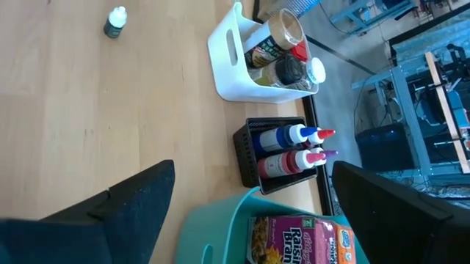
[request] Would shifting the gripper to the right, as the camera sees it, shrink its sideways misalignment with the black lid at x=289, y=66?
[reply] yes
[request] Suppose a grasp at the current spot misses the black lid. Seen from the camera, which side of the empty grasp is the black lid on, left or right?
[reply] right
